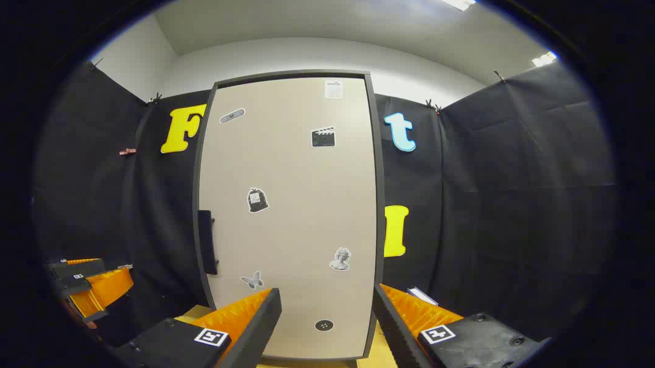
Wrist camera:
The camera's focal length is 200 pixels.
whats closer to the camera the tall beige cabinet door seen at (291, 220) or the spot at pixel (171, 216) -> The tall beige cabinet door seen at (291, 220).
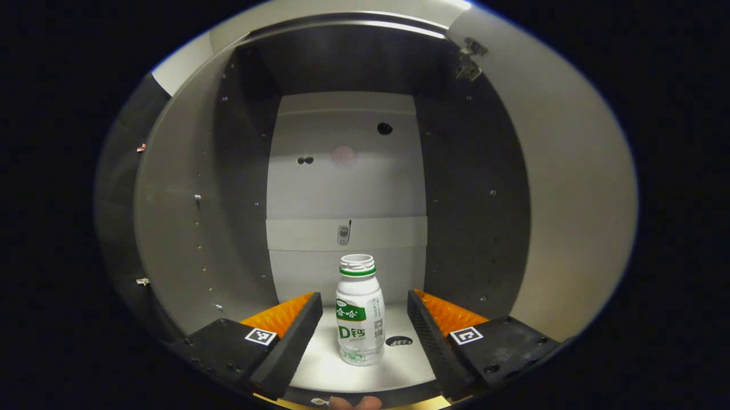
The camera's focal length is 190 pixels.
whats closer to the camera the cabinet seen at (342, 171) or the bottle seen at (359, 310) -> The bottle.
